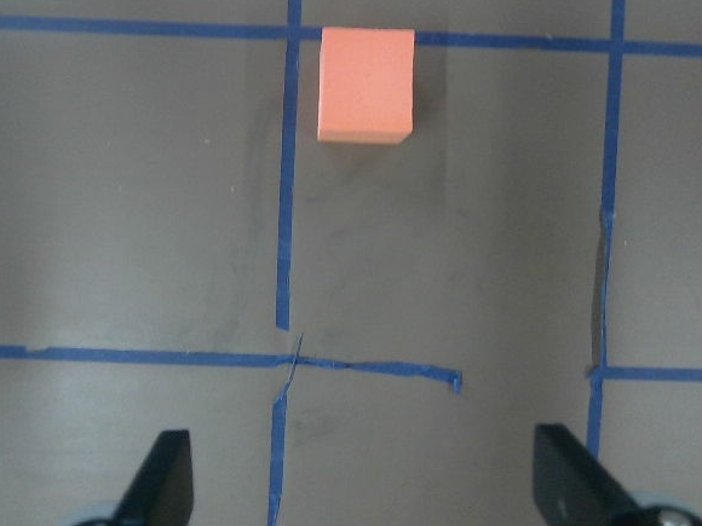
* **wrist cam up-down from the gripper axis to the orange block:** 14.6cm up
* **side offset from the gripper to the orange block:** 1.7cm to the right
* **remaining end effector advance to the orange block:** 20.5cm
